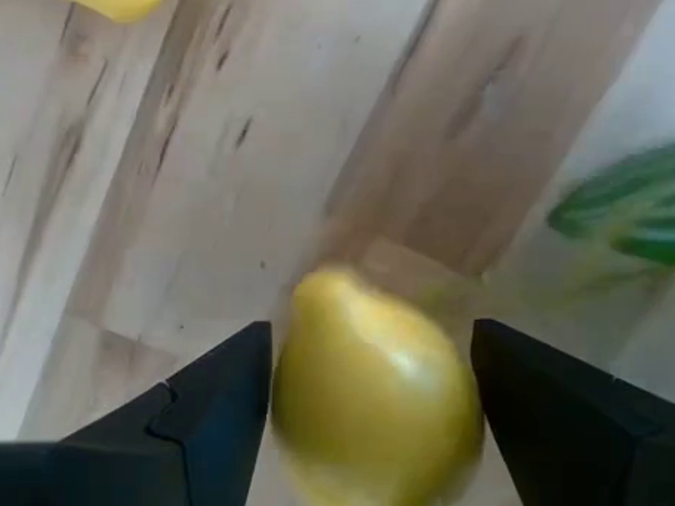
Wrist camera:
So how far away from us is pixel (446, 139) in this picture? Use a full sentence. Pixel (446, 139) sits 10.5 cm from the camera.
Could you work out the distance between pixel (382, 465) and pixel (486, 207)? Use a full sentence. Pixel (382, 465) and pixel (486, 207) are 6.1 cm apart.
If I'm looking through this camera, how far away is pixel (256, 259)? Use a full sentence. Looking through the camera, pixel (256, 259) is about 11.2 cm away.
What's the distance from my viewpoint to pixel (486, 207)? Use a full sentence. Measured from the camera, pixel (486, 207) is 11.1 cm away.
